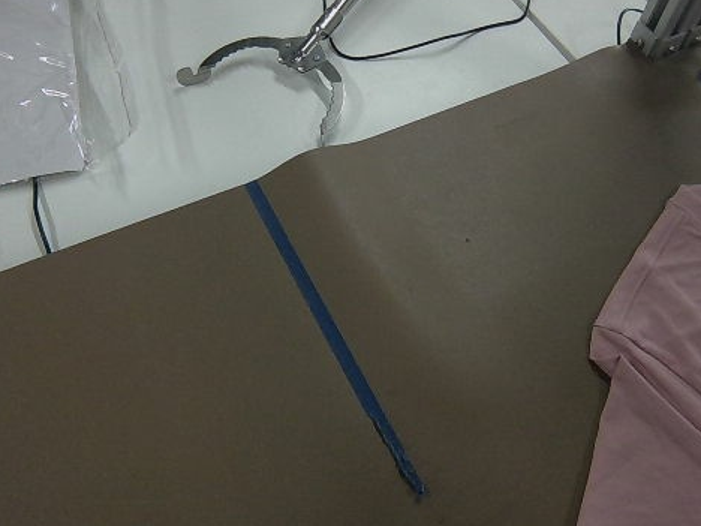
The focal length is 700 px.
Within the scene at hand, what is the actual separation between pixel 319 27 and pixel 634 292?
1.409ft

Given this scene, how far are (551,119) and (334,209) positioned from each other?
0.202m

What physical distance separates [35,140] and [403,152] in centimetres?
36.2

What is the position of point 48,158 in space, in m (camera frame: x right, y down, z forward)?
(-0.281, -0.098, 0.654)

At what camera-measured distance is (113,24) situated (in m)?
0.759

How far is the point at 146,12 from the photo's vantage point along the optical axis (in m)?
0.771

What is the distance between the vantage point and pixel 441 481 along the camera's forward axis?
16.26 inches

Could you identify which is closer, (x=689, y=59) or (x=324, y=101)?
(x=689, y=59)

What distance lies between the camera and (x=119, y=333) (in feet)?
1.493

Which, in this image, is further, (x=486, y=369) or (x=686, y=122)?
(x=686, y=122)

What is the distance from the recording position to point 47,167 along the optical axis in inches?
25.53

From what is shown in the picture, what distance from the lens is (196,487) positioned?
1.337 ft

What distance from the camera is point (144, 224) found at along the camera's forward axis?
1.637ft

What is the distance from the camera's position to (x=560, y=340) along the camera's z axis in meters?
0.463

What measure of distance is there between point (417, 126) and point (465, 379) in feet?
0.707

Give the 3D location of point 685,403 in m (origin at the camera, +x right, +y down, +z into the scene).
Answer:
(0.213, 0.089, 0.440)

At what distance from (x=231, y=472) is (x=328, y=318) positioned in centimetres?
11.4

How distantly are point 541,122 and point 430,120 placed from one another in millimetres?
92

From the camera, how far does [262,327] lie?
0.461 meters

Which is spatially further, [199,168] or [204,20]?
[204,20]

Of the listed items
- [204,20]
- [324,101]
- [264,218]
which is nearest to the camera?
[264,218]

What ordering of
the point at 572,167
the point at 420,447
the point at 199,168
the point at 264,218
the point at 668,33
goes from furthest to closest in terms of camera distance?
the point at 199,168, the point at 668,33, the point at 572,167, the point at 264,218, the point at 420,447

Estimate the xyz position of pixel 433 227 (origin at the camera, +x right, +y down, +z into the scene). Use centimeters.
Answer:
(6.1, -2.6, 50.6)
